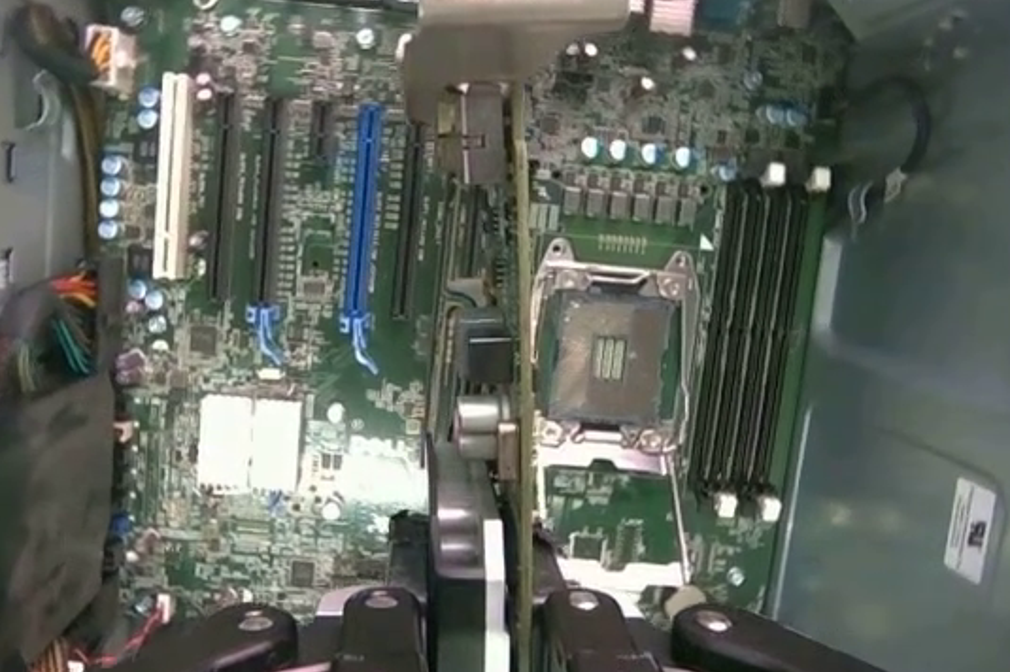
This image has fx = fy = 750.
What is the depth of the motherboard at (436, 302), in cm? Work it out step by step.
Actual size ≈ 30.4 cm
Endpoints: (126, 301), (806, 305)
Size in the image = √((806 - 126)² + (305 - 301)²) = 680 px
Depth = focal length × actual size / size in the image = 750 × 30.4 / 680 = 33.5 cm
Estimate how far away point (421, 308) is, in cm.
33.0
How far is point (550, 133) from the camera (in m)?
0.324
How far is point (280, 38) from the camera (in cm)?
31.8
